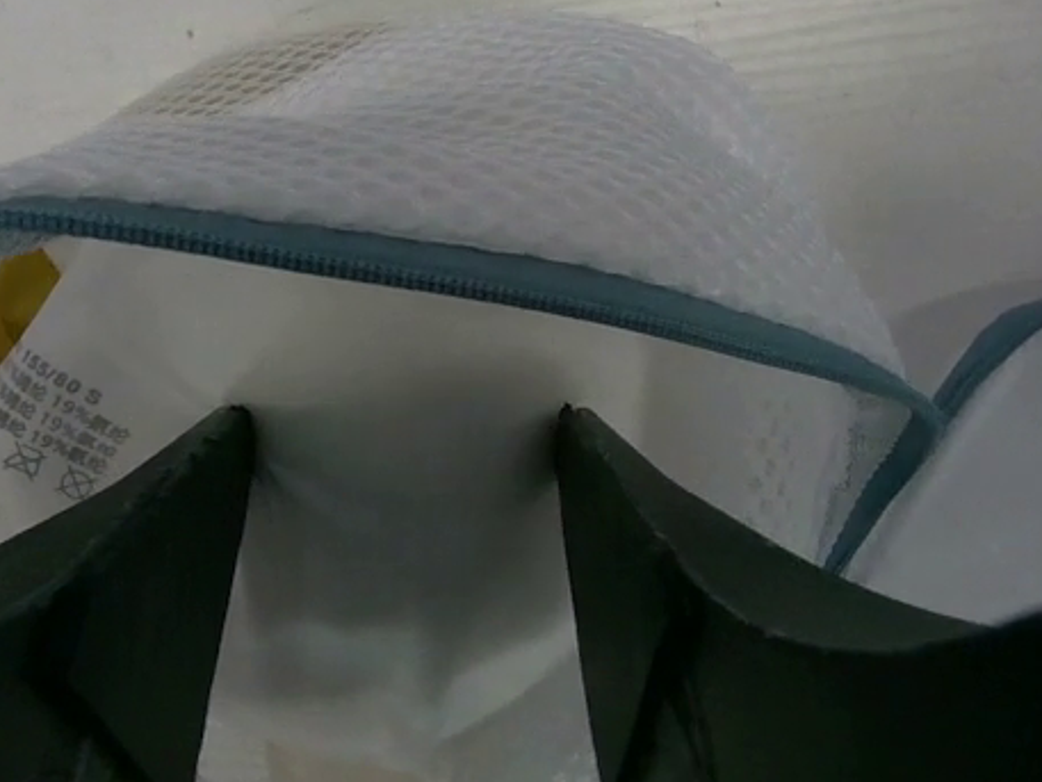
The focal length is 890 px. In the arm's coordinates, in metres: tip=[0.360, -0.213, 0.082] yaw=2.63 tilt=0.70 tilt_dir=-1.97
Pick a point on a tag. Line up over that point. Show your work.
Tag: pixel (53, 434)
Where the gripper would land: (417, 427)
Error right in the picture ~ -0.056 m
Error up in the picture ~ 0.000 m
Picture right, in the arm's axes = (cos(yaw), sin(yaw)) = (cos(2.63), sin(2.63)) = (-0.872, 0.490)
Picture up, in the arm's axes = (-sin(yaw), cos(yaw)) = (-0.490, -0.872)
Move = error right * picture right + error up * picture up = -0.056 * (-0.872, 0.490) + 0.000 * (-0.490, -0.872) = (0.049, -0.027) m
New position = tip + move = (0.360, -0.213) + (0.049, -0.027) = (0.409, -0.240) m
Distance to move = sqrt(0.049**2 + (-0.027)**2) = 0.056 m
Already lined up (within 0.02 m)? 0.056 >= 0.02, so no
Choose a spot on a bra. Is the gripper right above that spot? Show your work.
Bra: pixel (406, 548)
Where the gripper would land: (417, 427)
Error right in the picture ~ 0.000 m
Error up in the picture ~ -0.020 m
Picture right, in the arm's axes = (cos(yaw), sin(yaw)) = (cos(2.63), sin(2.63)) = (-0.872, 0.490)
Picture up, in the arm's axes = (-sin(yaw), cos(yaw)) = (-0.490, -0.872)
Move = error right * picture right + error up * picture up = 0.000 * (-0.872, 0.490) + (-0.020) * (-0.490, -0.872) = (0.010, 0.017) m
New position = tip + move = (0.360, -0.213) + (0.010, 0.017) = (0.370, -0.196) m
Distance to move = sqrt(0.010**2 + 0.017**2) = 0.01972 m
Lined up (within 0.02 m)? 0.01972 < 0.02, so yes
